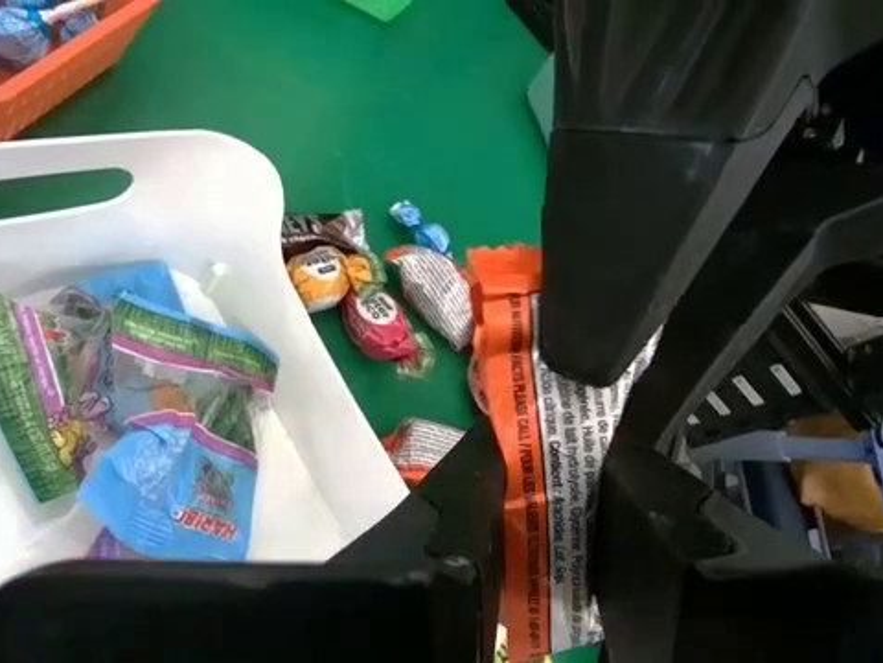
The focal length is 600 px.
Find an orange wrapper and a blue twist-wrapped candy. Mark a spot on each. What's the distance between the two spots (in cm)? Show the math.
Orange wrapper: pixel (554, 415), depth ≈ 8.6 cm
Blue twist-wrapped candy: pixel (431, 236), depth ≈ 33.9 cm
Offset in the image plane ≈ 7.5 cm
Depth offset = 33.9 - 8.6 = 25.3 cm
Distance = sqrt(offset in the image plane^2 + depth offset^2) = sqrt(7.5^2 + 25.3^2) = 26.4 cm
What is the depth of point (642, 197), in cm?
7.9
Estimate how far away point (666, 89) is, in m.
0.077
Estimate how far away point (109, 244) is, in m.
0.212
